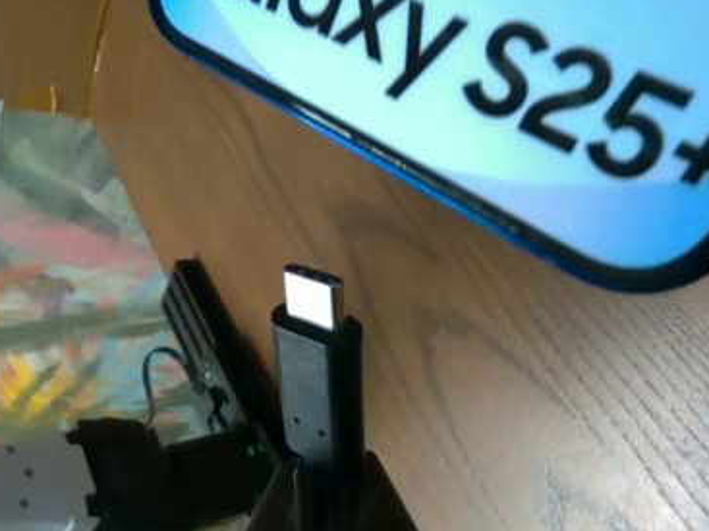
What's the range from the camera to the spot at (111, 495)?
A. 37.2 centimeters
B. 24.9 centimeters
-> A.
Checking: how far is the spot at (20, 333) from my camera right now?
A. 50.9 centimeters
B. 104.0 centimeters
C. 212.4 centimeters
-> B.
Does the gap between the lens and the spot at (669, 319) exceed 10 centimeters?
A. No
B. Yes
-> B.
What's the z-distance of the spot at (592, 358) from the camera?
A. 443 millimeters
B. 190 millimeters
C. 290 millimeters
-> C.
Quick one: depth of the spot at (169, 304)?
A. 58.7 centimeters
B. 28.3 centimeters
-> A.
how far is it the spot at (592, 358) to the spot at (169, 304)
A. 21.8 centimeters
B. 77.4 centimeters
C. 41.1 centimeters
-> C.
